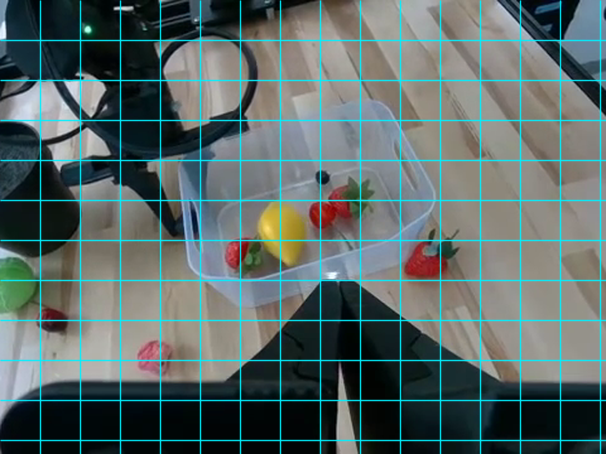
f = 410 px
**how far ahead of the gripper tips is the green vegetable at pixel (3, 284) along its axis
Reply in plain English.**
Around 23.0 cm forward.

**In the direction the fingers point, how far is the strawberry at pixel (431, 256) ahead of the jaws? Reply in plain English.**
Close to 22.4 cm.

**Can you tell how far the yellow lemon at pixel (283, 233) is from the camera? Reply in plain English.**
It's 35.8 cm away.

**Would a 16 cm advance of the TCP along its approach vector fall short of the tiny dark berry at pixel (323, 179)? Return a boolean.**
True

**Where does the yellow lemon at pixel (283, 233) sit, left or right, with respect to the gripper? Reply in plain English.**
Pretty sure it's left.

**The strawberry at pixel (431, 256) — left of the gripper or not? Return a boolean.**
False

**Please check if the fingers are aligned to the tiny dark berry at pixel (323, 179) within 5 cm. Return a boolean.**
True

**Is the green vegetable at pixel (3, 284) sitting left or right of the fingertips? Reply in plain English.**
Should be left.

